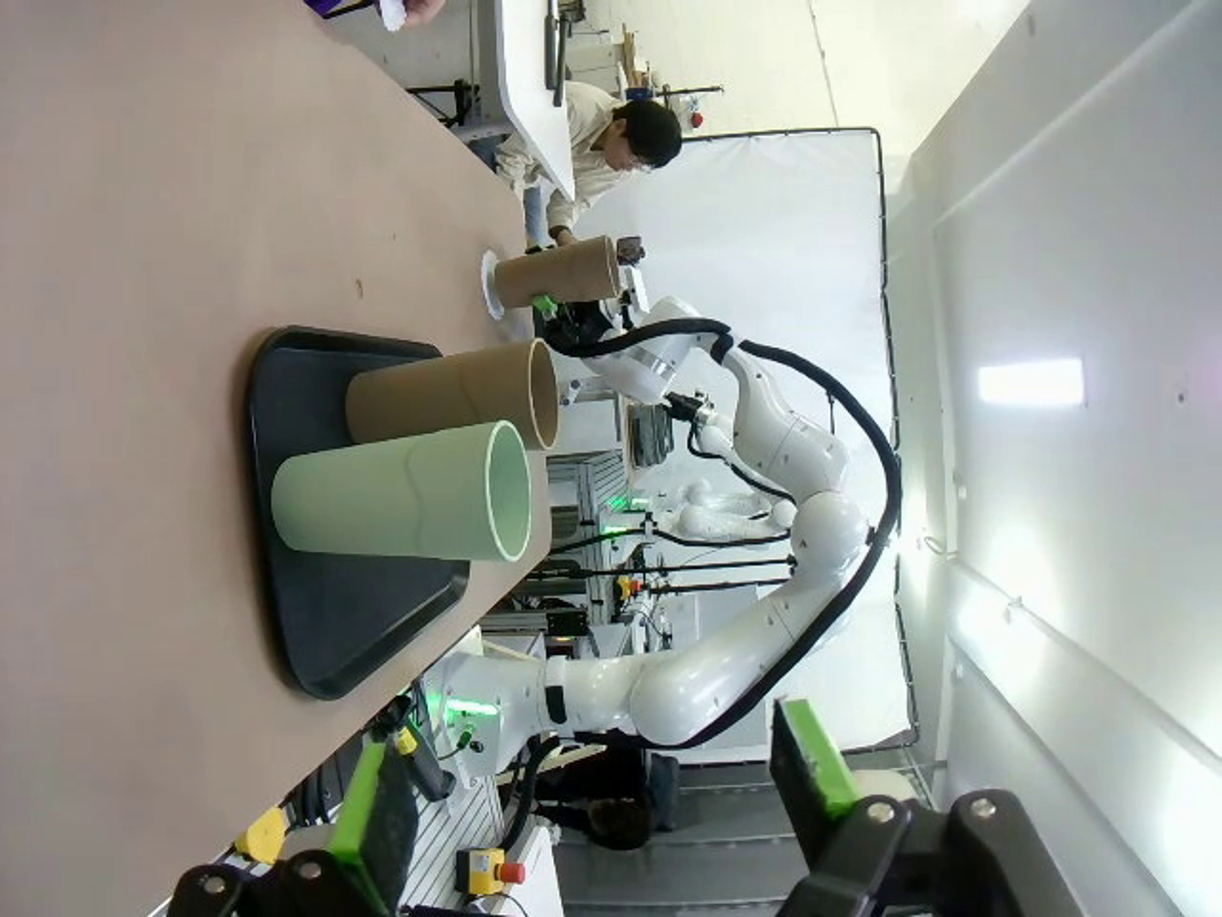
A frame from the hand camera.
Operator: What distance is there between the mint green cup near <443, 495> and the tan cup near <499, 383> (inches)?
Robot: approximately 5.3 inches
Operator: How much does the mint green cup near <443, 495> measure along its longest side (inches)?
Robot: approximately 6.9 inches
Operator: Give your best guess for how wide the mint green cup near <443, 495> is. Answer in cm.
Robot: approximately 7.1 centimeters
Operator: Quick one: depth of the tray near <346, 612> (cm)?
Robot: approximately 51.0 centimeters
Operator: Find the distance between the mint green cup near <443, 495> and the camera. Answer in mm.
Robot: approximately 386 millimeters
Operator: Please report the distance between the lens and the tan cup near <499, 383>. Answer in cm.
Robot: approximately 49.4 centimeters
